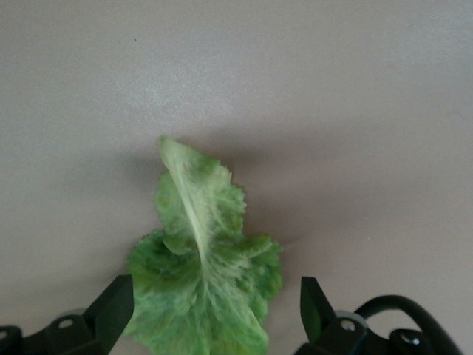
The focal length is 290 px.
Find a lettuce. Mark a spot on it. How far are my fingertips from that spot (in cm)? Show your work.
Where the fingertips would meet: pixel (219, 282), depth ≈ 16.4 cm
Lettuce: pixel (205, 279), depth ≈ 19.9 cm
Ahead = object depth − fingertip depth = 19.9 − 16.4 = 3.5 cm
Right of the fingertips ≈ -1.2 cm
Down from the fingertips ≈ 1.0 cm
Straight-line distance = √(ahead² + right² + down²) = √(3.5² + (-1.2)² + 1.0²) = 3.8 cm
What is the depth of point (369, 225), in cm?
22.0
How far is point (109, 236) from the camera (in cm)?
20.1
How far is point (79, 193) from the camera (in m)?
0.193
